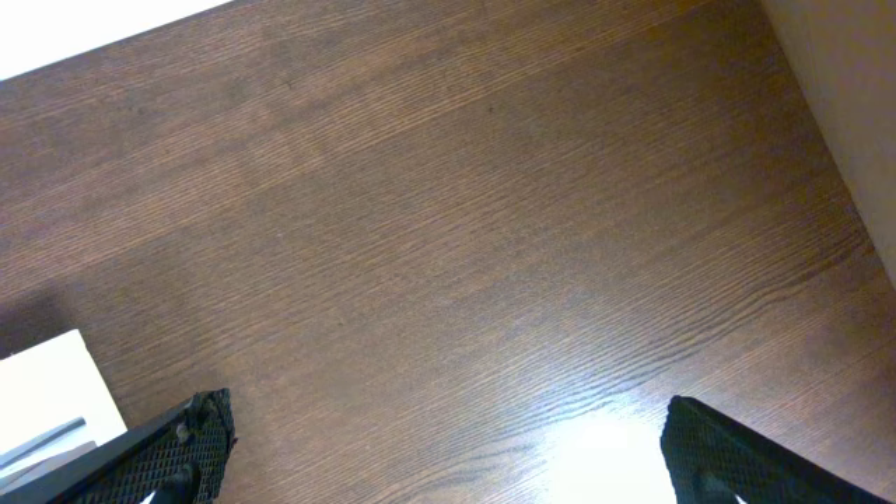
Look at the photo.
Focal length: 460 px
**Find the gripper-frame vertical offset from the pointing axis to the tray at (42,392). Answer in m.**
Down: 0.147m.

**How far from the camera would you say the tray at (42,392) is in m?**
~0.310m.

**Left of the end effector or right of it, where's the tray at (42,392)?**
Left.

